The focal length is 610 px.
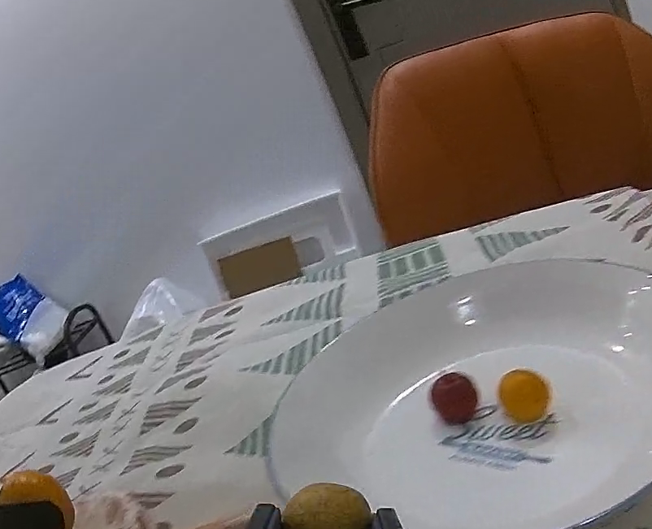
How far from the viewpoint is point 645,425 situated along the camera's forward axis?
0.714 feet

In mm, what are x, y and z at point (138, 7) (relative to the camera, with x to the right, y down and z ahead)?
(-539, -776, 1623)

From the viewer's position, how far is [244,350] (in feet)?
1.485

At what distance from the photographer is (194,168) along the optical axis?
1787 mm

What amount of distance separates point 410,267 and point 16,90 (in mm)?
1748

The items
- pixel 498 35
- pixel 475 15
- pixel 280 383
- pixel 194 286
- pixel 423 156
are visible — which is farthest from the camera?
pixel 194 286

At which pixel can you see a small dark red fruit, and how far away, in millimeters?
(453,396), 275 millimeters

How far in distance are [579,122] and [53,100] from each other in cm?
159.7

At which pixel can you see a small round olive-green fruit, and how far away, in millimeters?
(327, 523), 121 millimeters

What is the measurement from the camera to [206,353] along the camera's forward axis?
482 mm

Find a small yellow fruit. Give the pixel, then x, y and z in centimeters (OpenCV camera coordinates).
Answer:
[524, 392], at (8.8, 5.4, 25.5)

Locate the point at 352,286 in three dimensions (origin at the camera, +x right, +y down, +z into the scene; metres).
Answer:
(0.021, 0.018, 0.494)

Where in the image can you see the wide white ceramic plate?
(638, 473)

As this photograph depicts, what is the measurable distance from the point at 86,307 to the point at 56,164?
0.491 m

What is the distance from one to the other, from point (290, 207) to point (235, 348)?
52.18 inches

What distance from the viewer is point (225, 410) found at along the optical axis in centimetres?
37.3

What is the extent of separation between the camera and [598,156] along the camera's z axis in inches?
28.59

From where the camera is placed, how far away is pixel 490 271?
335 mm

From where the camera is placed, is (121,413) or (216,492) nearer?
(216,492)

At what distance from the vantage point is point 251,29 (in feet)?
5.319
